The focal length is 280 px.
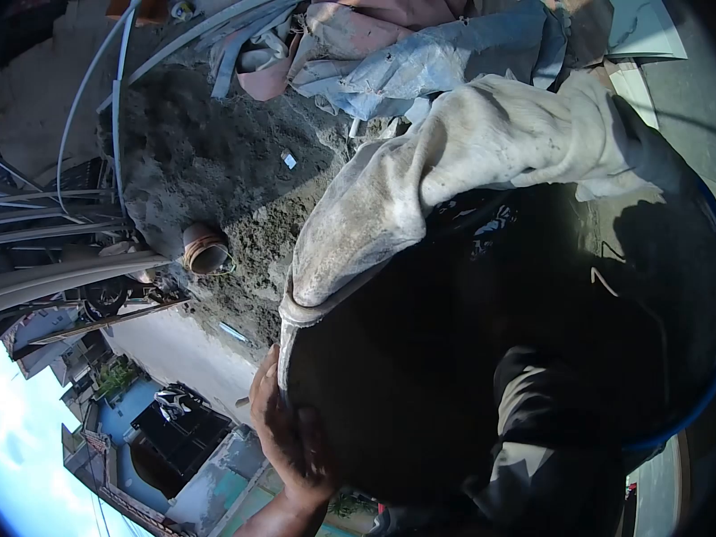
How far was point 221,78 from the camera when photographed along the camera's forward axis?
57.5 centimetres

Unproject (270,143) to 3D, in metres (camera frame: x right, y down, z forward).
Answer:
(-0.443, -0.645, 1.269)

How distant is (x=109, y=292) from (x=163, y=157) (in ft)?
5.931

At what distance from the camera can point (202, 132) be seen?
1343 mm

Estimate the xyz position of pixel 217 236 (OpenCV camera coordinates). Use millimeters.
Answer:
(-950, -215, 1691)

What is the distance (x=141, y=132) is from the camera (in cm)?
110.6

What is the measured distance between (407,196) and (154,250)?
7.770 feet

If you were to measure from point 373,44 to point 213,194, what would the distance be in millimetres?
1571

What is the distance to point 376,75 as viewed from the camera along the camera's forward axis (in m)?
0.431

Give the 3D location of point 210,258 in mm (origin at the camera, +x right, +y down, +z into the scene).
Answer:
(-1015, -69, 1709)

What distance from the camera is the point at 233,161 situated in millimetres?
1429

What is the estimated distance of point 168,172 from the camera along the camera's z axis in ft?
4.782

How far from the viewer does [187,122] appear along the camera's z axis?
127.9 cm

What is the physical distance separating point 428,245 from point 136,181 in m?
2.027

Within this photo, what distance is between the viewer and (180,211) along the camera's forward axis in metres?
1.634

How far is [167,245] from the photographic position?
1.825 meters
